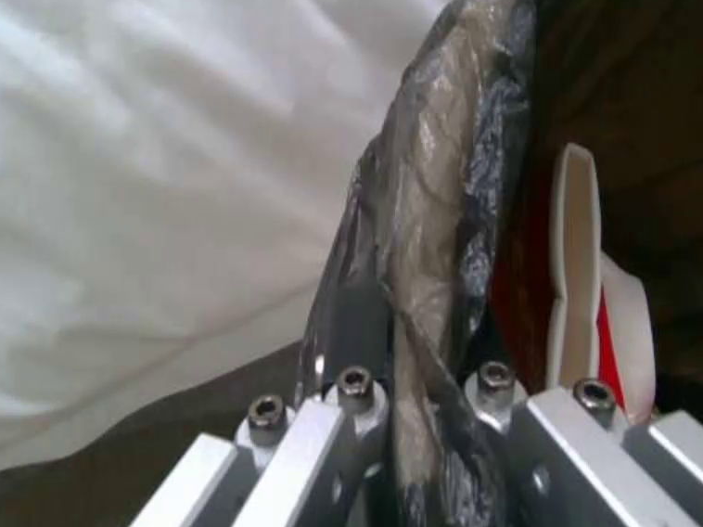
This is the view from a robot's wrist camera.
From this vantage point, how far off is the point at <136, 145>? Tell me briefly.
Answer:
The distance from the camera to the point at <136, 145> is 23 cm.
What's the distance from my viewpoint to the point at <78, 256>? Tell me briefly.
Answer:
From the lens, the point at <78, 256> is about 25 cm away.
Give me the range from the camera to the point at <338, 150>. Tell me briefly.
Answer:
Along the camera's viewing axis, the point at <338, 150> is 27 cm out.
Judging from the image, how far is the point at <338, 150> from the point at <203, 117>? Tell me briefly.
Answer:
Taking depth into account, the point at <338, 150> and the point at <203, 117> are 8 cm apart.
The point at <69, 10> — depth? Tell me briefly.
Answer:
In this image, the depth of the point at <69, 10> is roughly 20 cm.
